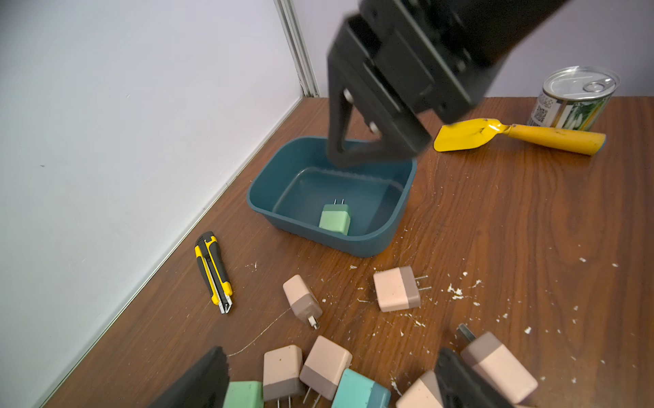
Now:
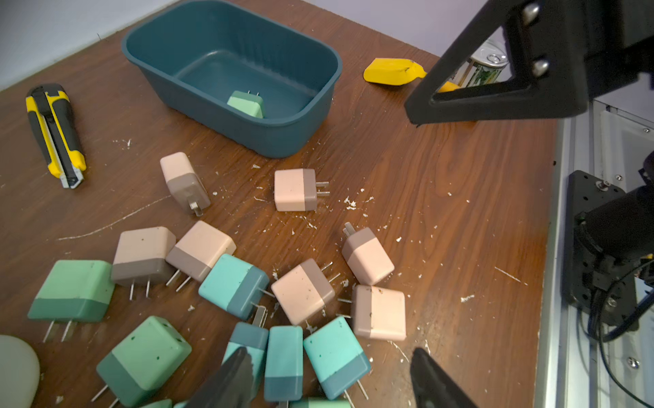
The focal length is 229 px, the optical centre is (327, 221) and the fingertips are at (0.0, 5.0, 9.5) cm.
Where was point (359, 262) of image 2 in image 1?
[489, 376]
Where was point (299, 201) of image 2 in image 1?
[403, 303]
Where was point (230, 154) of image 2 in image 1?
[329, 259]
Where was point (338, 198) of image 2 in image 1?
[440, 287]
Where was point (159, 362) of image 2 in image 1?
out of view
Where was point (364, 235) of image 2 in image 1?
[487, 343]
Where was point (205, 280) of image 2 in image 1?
[335, 399]
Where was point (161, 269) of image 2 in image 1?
[297, 388]
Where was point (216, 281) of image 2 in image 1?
[345, 401]
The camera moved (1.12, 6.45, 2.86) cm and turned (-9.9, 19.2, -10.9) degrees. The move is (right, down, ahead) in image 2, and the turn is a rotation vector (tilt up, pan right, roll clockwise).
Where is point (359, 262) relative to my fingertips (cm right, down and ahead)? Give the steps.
Match in image 1: (489, 376)
Lens distortion: small, but non-square pixels can throw off triangulation
Depth by eye ~ 21.1 cm
Right of the camera ~ 3.0 cm
Down from the camera ~ 3.5 cm
Offset = (right, down, depth) - fingertips = (3.0, 3.5, 21.1) - (0.0, 5.0, 9.5) = (3.0, -1.5, 11.6) cm
Would the fingertips close on that exact spot? no
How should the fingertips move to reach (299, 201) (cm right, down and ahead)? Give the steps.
Match in image 1: (403, 303)
Lens distortion: small, but non-square pixels can throw off triangulation
Depth by eye ~ 24.6 cm
Right of the camera = (x - centre x) * depth / focal length = (299 - 327) * 24.6 / 229 = -3.0 cm
Down from the camera = (y - centre y) * depth / focal length = (201 - 221) * 24.6 / 229 = -2.1 cm
Offset = (right, down, depth) - fingertips = (-3.0, -2.1, 24.6) - (0.0, 5.0, 9.5) = (-3.0, -7.1, 15.1) cm
Would the fingertips close on that exact spot? no
